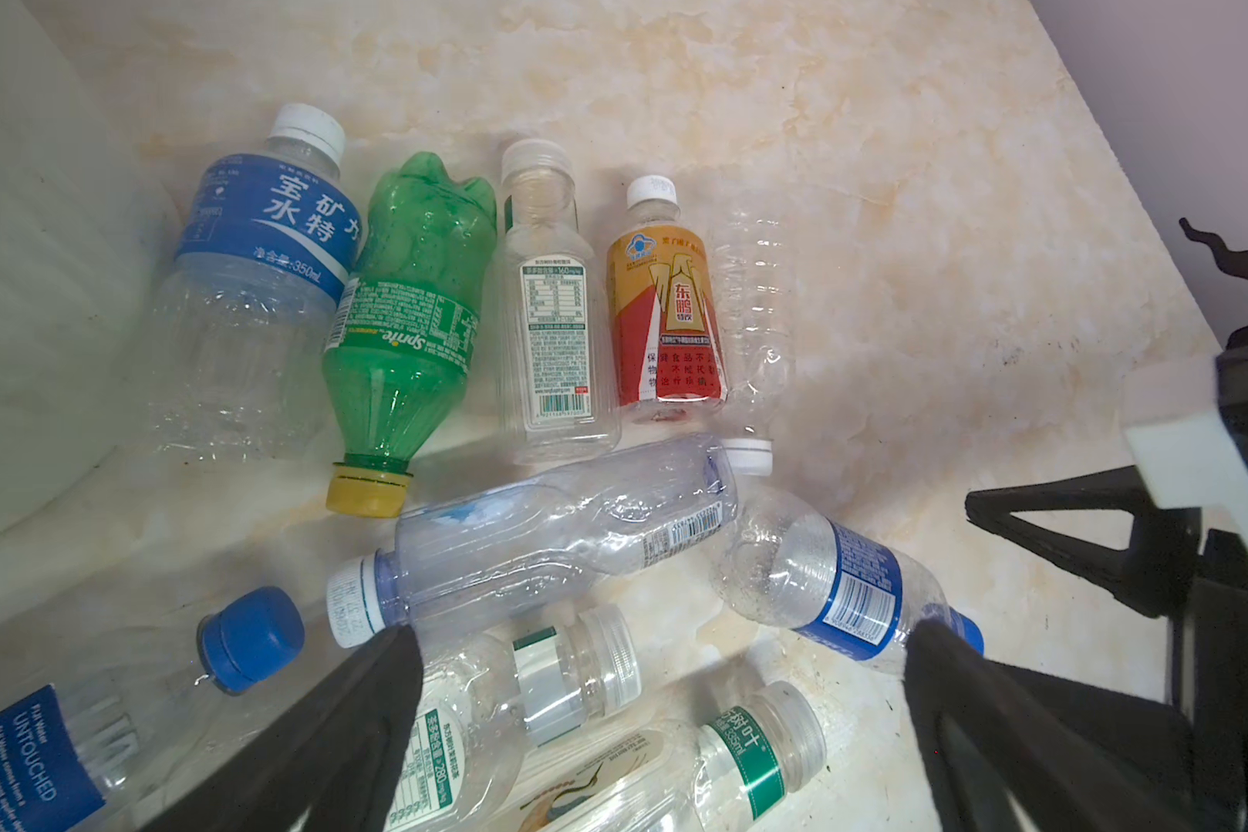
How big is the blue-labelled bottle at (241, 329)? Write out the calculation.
Real size ~ 15.9 cm
Opposite edges: (212, 456), (295, 104)
Size in the image = sqrt((295 - 212)**2 + (456 - 104)**2) = 362 px
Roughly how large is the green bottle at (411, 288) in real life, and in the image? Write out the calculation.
Real size ~ 15.9 cm
Opposite edges: (364, 515), (439, 158)
Size in the image = sqrt((439 - 364)**2 + (515 - 158)**2) = 365 px
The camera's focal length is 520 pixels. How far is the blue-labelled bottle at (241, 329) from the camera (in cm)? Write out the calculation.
Depth = focal length * real size / size in the image = 520 * 15.9 / 362 = 22.8 cm
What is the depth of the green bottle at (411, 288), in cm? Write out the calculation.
Depth = focal length * real size / size in the image = 520 * 15.9 / 365 = 22.7 cm
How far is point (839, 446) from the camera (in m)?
0.340
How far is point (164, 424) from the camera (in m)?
0.198
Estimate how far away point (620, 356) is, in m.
0.266
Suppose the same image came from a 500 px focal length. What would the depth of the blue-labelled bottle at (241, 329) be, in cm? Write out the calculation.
Depth = focal length * real size / size in the image = 500 * 15.9 / 362 = 22.0 cm
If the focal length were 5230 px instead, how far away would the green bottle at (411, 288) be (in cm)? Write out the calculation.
Depth = focal length * real size / size in the image = 5230 * 15.9 / 365 = 227.8 cm
